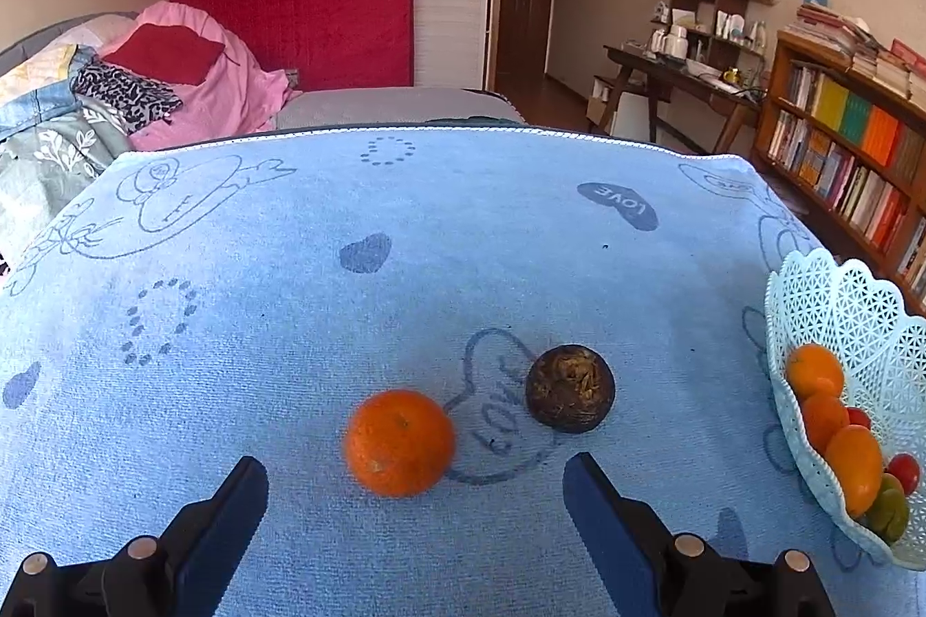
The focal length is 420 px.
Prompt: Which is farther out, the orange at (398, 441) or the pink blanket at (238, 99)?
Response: pink blanket

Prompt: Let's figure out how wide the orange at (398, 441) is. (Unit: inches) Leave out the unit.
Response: 1.5

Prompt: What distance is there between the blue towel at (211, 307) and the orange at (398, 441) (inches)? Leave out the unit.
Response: 5.6

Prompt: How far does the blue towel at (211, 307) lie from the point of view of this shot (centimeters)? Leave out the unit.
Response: 21.5

